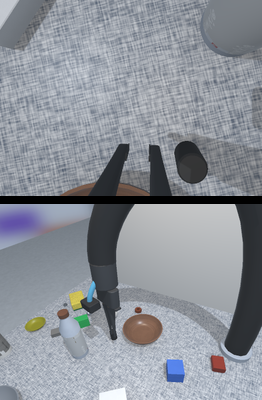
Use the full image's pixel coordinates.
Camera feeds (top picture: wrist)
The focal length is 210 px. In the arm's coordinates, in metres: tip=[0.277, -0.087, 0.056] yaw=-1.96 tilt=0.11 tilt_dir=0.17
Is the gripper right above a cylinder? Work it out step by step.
Cylinder: pixel (190, 163)
Spot straight below the gripper: (146, 127)
Error right in the image ≈ 0.036 m
Error up in the image ≈ -0.018 m
Image right, in the arm's axes = (cos(yaw), sin(yaw)) = (cos(-1.96), sin(-1.96)) = (-0.379, -0.925)
Image up, in the arm's axes = (-sin(yaw), cos(yaw)) = (0.925, -0.379)
Move = error right × image right + error up × image up = 0.036 × (-0.379, -0.925) + (-0.018) × (0.925, -0.379) = (-0.030, -0.026) m
Goal = tip + move = (0.277, -0.087) + (-0.030, -0.026) = (0.247, -0.113) m
Distance to move = √((-0.030)² + (-0.026)²) = 0.040 m
Lined up (within 0.02 m)? 0.040 ≥ 0.02, so no
